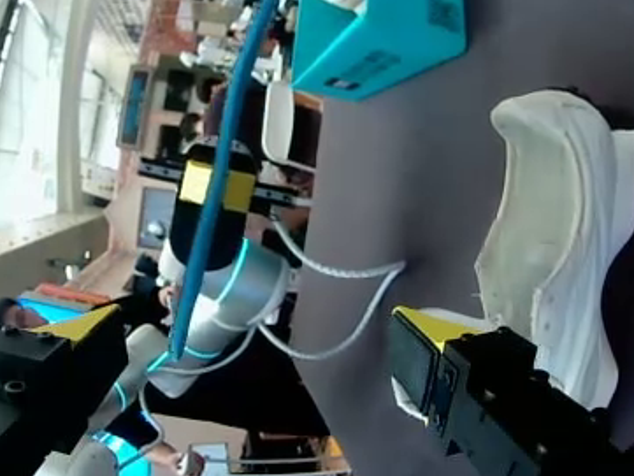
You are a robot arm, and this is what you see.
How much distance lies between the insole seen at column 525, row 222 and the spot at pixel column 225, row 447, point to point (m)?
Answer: roughly 3.13 meters
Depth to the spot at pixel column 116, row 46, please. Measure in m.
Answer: roughly 5.71 meters
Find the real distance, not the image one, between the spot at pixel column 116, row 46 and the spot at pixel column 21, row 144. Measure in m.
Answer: roughly 2.86 meters
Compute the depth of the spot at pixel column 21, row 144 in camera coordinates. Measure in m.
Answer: roughly 5.51 meters
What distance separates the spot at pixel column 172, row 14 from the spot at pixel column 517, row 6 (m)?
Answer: roughly 6.78 meters
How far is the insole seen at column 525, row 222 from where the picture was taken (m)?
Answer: roughly 0.23 meters
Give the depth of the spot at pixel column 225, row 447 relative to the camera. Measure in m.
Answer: roughly 2.67 meters
